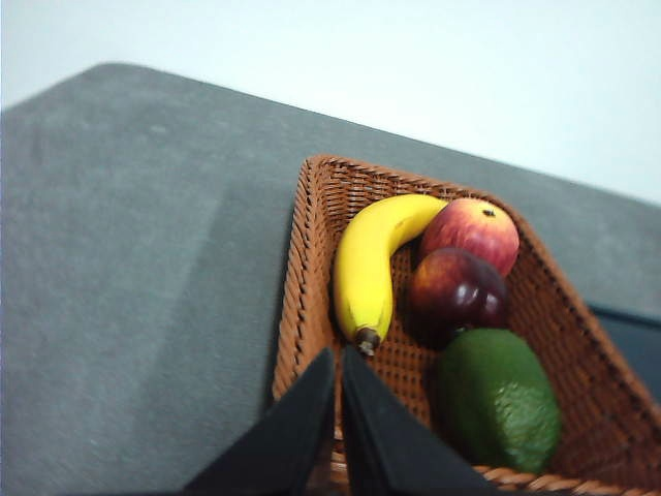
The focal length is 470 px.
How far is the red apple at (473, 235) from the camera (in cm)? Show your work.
Real size ≈ 6.8 cm
Edge pixels: (427, 226), (519, 244)
Apparent size = √((519 − 427)² + (244 − 226)²) = 94 px
Distance = focal length × real size / apparent size = 470 × 6.8 / 94 = 34.0 cm
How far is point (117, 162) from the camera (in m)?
0.415
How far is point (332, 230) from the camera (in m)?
0.384
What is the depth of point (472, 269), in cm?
29.4
